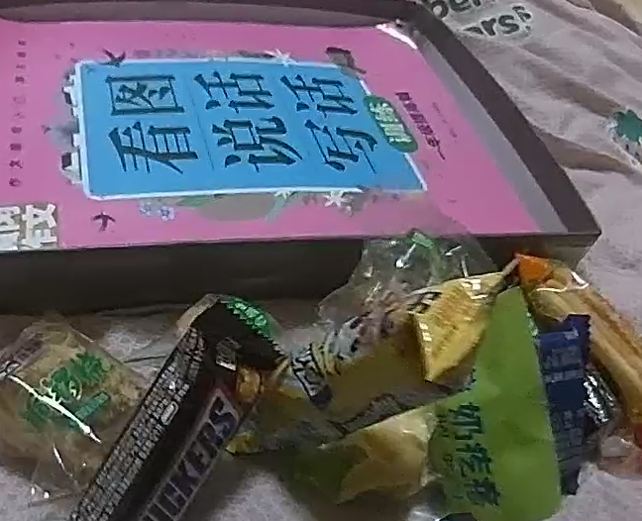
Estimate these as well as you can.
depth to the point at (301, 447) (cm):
19.9
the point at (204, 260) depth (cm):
21.5
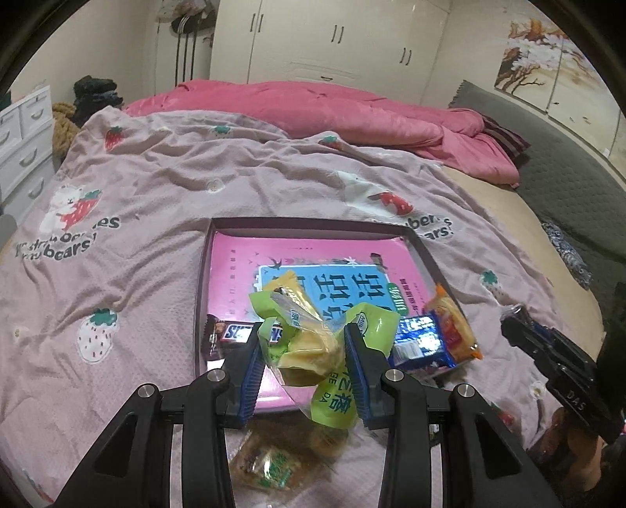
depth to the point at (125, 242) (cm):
24.9
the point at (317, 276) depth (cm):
29.5
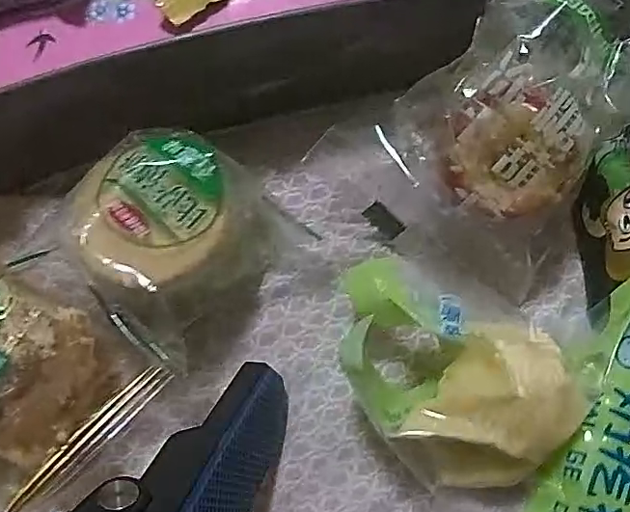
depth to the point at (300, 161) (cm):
14.3
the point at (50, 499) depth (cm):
11.5
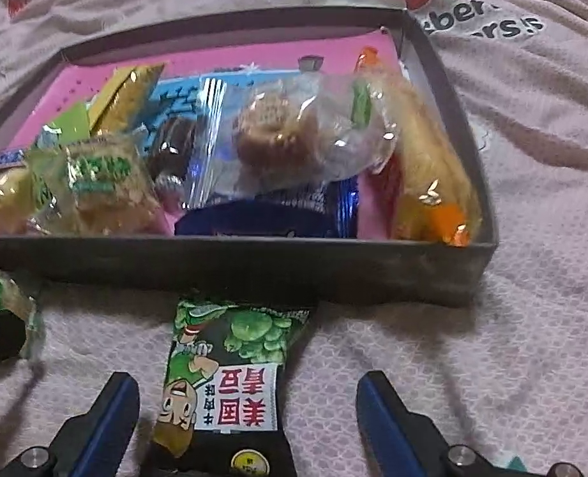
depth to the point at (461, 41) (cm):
24.9
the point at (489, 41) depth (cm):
23.4
